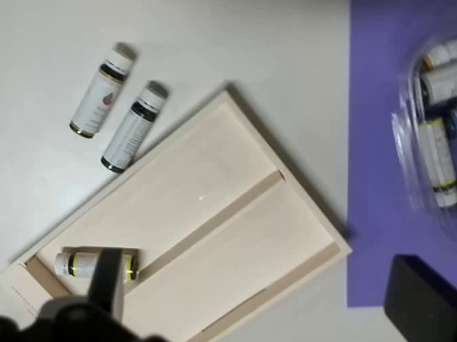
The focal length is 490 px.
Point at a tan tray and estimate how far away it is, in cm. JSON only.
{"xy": [206, 206], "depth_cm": 46.3}
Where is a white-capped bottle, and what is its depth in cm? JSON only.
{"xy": [111, 75], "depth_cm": 41.6}
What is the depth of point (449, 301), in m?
0.128
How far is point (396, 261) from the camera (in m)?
0.158
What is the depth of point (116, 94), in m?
0.429
